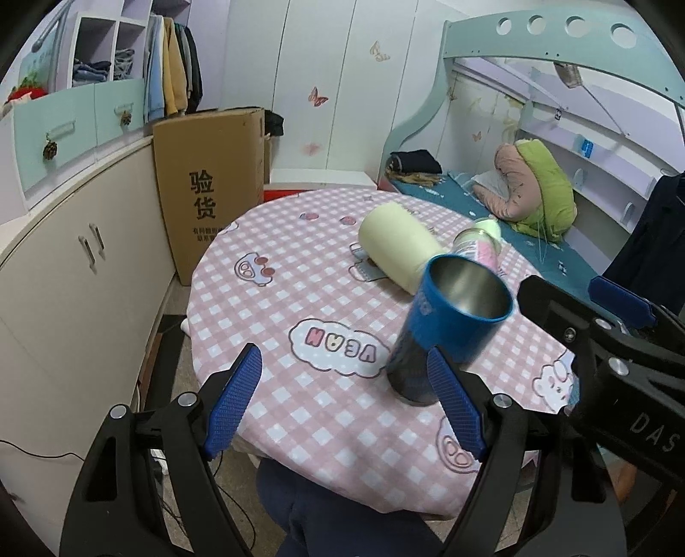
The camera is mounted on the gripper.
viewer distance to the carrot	Not in view.
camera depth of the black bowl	No black bowl visible.
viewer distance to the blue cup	14.8 cm.
